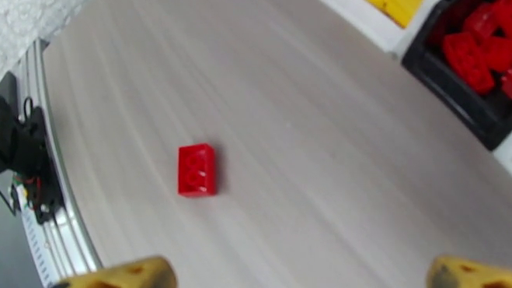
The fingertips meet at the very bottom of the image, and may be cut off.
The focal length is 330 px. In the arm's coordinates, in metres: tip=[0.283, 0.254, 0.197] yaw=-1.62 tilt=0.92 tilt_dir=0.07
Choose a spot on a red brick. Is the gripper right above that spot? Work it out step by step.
Red brick: at (196, 171)
Where the gripper would land: (342, 266)
Gap right in the image: about -0.132 m
Gap up in the image: about 0.087 m
Image right, in the arm's axes = (cos(yaw), sin(yaw)) = (cos(-1.62), sin(-1.62)) = (-0.049, -0.999)
Image up, in the arm's axes = (-sin(yaw), cos(yaw)) = (0.999, -0.049)
Move = gap right * image right + gap up * image up = -0.132 * (-0.049, -0.999) + 0.087 * (0.999, -0.049) = (0.093, 0.128) m
New position = tip + move = (0.283, 0.254) + (0.093, 0.128) = (0.376, 0.382) m
Length of the move = sqrt(0.093^2 + 0.128^2) = 0.158 m
Lined up (within 0.02 m)? 0.158 >= 0.02, so no
